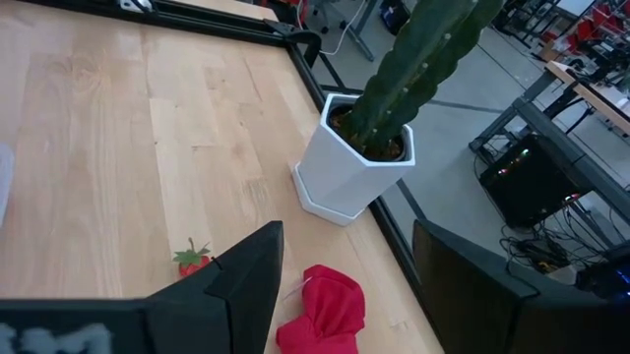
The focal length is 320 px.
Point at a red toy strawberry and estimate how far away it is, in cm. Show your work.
Pixel: (191, 259)
Edge pixels: (179, 262), (205, 247)
Span in the image = sqrt((205 - 179)**2 + (262 - 247)**2) = 30 px
Physical span ~ 3.3 cm
Distance from the camera = focal length * physical span / span in the image = 320 * 3.3 / 30 = 35.2 cm
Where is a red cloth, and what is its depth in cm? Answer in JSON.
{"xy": [320, 332], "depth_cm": 32.0}
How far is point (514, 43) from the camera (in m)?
4.990
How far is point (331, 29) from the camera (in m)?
3.166
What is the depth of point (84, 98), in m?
0.427
